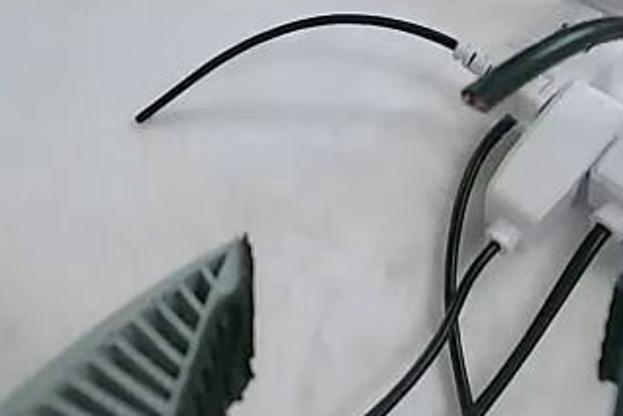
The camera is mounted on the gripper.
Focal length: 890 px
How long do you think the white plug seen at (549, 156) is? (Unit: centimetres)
5.3 cm
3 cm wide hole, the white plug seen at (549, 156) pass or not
Yep
